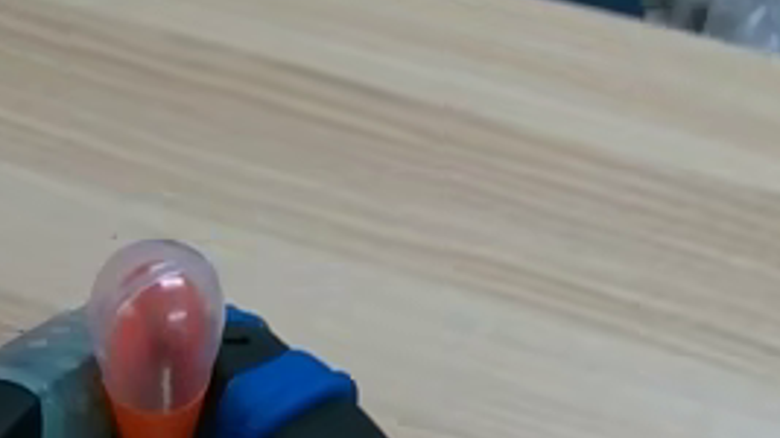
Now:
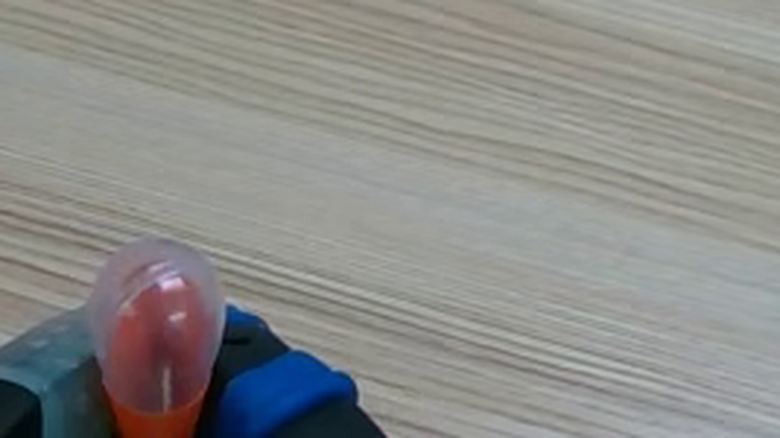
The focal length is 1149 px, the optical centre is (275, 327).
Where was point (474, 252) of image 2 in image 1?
[414, 358]
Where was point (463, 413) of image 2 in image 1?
out of view
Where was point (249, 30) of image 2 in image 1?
[210, 142]
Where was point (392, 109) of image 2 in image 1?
[342, 219]
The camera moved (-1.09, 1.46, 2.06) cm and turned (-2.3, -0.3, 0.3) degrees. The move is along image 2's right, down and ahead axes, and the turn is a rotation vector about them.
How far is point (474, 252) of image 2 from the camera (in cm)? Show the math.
Match in image 1: (414, 358)
Lens distortion: small
Corrected for the turn = (414, 358) rotated by (2.3, 0.3, -0.3) degrees = (420, 311)
Disparity in y = 311 - 252 = 59 px
Pixels from centre = 311 - 327 = -16 px
Depth = (focal length × move down - pixels from centre × move ahead) / disparity = (1149 × 1.46 - (-16) × 2.06) / 59 = (1677.54 - (-32.96)) / 59 = 1710.5 / 59 = 29.0 cm
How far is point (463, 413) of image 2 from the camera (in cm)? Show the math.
Match in image 1: out of view, so can't triangulate
Estimated depth ≈ 26.3 cm
